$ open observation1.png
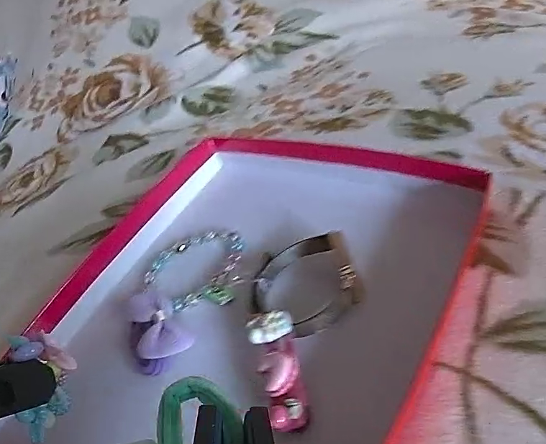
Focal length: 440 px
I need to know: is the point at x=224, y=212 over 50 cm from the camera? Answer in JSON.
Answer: {"estimate": false}
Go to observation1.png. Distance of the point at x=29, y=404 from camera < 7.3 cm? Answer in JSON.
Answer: {"estimate": false}
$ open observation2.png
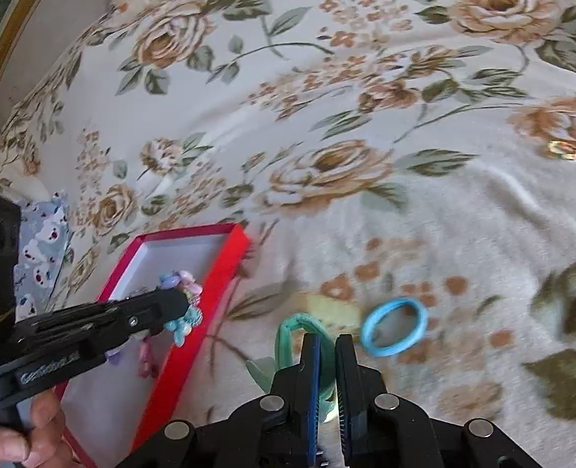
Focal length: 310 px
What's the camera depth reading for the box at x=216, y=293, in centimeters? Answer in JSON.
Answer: {"estimate_cm": 27.7}
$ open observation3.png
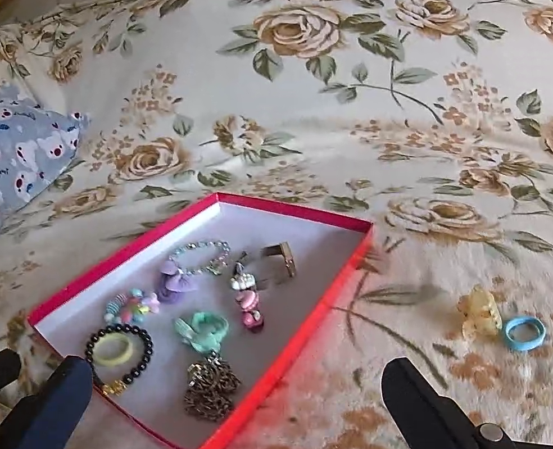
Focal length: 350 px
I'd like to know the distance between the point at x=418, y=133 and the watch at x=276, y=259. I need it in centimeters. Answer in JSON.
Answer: {"estimate_cm": 40.3}
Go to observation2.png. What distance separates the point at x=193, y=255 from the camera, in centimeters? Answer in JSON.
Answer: {"estimate_cm": 34.6}
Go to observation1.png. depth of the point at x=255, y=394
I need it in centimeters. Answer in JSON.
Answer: {"estimate_cm": 19.6}
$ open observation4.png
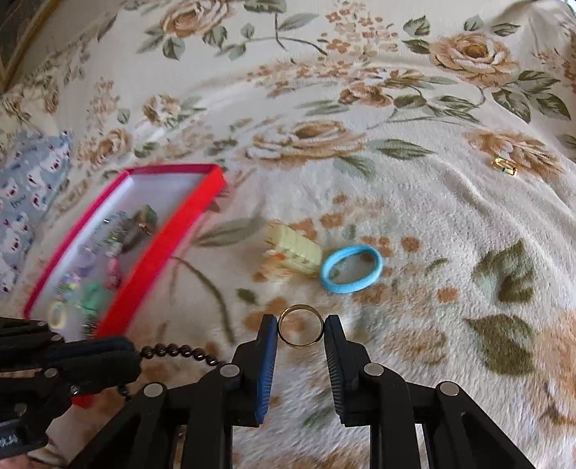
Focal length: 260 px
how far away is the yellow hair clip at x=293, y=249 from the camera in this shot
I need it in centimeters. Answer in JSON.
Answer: {"estimate_cm": 16.0}
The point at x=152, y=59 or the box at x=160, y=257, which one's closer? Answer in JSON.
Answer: {"estimate": "box at x=160, y=257"}
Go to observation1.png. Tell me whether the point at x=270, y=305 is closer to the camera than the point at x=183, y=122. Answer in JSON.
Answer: {"estimate": true}
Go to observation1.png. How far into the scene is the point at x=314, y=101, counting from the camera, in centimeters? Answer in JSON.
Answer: {"estimate_cm": 40.2}
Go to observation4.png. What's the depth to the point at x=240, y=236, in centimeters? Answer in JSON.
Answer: {"estimate_cm": 21.9}
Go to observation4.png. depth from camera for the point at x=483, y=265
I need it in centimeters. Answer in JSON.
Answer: {"estimate_cm": 13.5}
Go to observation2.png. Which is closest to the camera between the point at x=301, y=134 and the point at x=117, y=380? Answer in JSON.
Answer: {"estimate": "point at x=117, y=380"}
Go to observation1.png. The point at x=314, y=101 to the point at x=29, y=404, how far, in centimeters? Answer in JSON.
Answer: {"estimate_cm": 34.4}
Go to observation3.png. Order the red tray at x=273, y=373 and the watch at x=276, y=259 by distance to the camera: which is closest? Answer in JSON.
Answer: {"estimate": "red tray"}
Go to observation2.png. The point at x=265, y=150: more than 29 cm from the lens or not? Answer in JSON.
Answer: {"estimate": true}
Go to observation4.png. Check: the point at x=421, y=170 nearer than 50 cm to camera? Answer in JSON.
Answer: {"estimate": true}
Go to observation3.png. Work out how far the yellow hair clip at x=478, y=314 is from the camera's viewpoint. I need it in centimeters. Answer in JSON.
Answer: {"estimate_cm": 22.2}
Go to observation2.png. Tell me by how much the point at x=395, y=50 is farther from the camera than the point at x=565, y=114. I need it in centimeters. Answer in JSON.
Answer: {"estimate_cm": 20.7}
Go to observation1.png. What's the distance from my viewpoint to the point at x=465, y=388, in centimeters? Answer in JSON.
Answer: {"estimate_cm": 16.9}
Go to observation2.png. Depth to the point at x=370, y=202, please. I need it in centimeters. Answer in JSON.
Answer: {"estimate_cm": 25.5}
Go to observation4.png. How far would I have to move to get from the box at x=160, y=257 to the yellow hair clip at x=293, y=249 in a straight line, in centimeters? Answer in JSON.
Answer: {"estimate_cm": 13.4}
